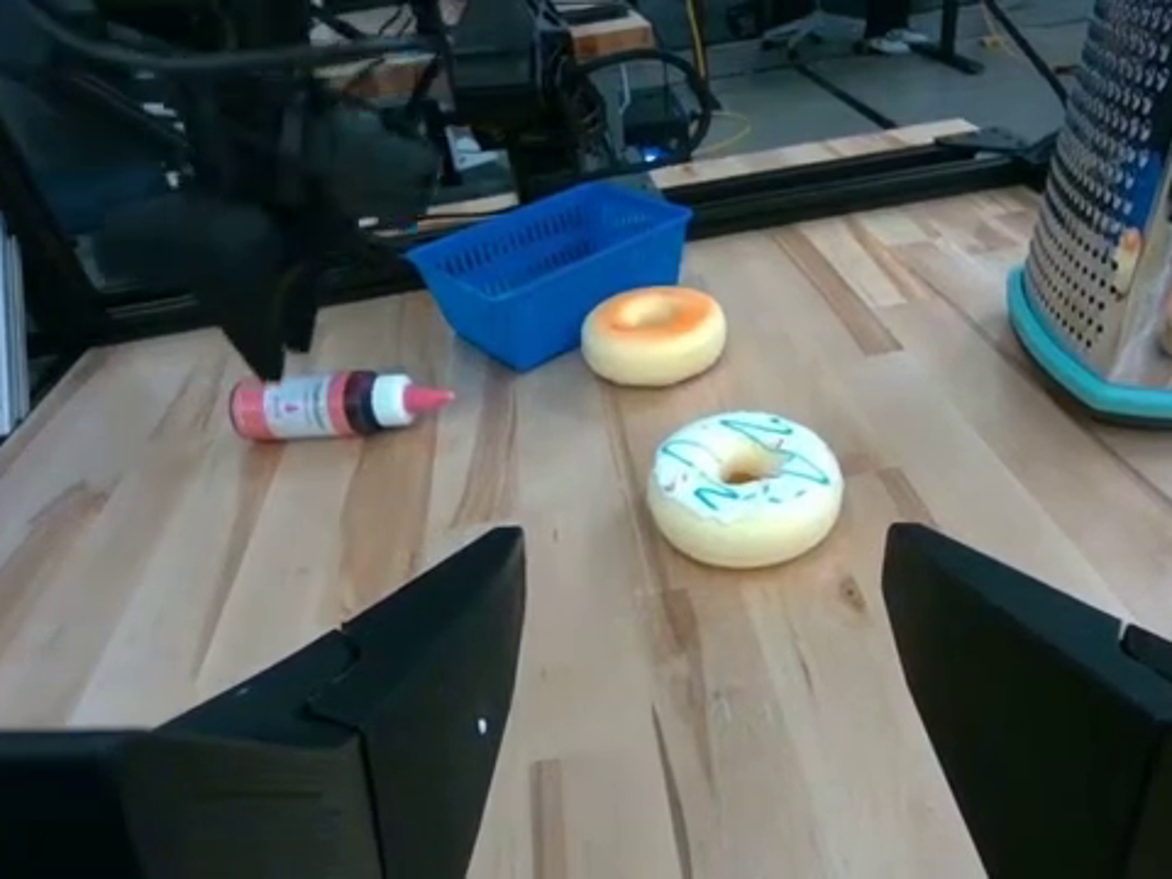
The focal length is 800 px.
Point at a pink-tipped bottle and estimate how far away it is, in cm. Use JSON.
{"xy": [345, 404], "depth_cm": 42.2}
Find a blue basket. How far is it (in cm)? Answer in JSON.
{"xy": [621, 247], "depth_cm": 47.2}
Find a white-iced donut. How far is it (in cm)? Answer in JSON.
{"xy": [745, 472], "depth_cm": 34.4}
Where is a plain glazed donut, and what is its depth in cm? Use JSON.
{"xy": [655, 330], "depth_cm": 43.7}
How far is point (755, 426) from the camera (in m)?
0.353
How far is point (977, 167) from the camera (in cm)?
61.3
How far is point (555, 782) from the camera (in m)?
0.258
